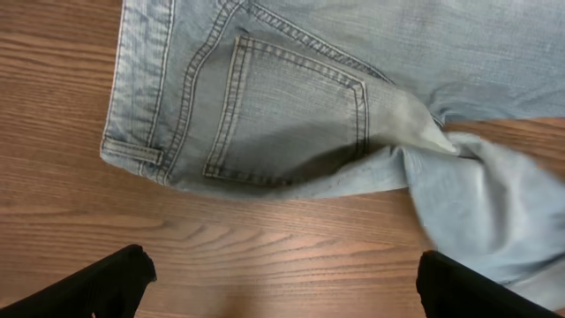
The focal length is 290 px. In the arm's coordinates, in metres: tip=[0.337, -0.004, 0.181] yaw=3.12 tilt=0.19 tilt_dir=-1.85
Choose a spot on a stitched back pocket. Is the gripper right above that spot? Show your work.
Stitched back pocket: pixel (282, 116)
Going straight down, the gripper lands at: (273, 141)
Gap right in the image: about 0.009 m
Gap up in the image: about 0.024 m
Image right, in the arm's axes = (cos(yaw), sin(yaw)) = (cos(3.12), sin(3.12)) = (-1.000, 0.022)
Image up, in the arm's axes = (-sin(yaw), cos(yaw)) = (-0.022, -1.000)
Move = gap right * image right + gap up * image up = 0.009 * (-1.000, 0.022) + 0.024 * (-0.022, -1.000) = (-0.010, -0.024) m
Goal = tip + move = (0.337, -0.004) + (-0.010, -0.024) = (0.327, -0.028) m
Length of the move = sqrt((-0.010)^2 + (-0.024)^2) = 0.026 m
Lined up (within 0.02 m)? 0.026 >= 0.02, so no
